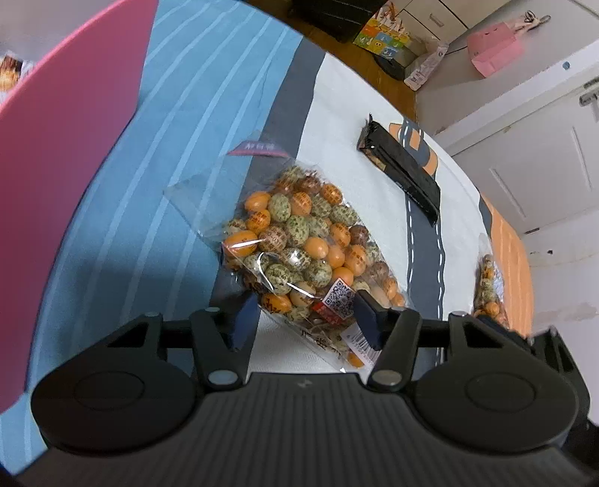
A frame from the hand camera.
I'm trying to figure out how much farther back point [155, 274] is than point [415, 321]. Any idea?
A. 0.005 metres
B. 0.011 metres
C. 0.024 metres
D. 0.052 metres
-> D. 0.052 metres
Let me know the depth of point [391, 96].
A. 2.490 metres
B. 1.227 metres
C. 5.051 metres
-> B. 1.227 metres
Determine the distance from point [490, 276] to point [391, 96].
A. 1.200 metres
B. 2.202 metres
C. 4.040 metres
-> A. 1.200 metres
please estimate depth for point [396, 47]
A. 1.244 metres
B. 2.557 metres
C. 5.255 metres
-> A. 1.244 metres
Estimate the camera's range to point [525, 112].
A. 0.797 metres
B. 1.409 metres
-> A. 0.797 metres
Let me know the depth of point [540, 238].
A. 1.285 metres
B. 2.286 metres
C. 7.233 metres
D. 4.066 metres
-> A. 1.285 metres
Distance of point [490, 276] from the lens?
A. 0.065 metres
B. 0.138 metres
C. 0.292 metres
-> C. 0.292 metres
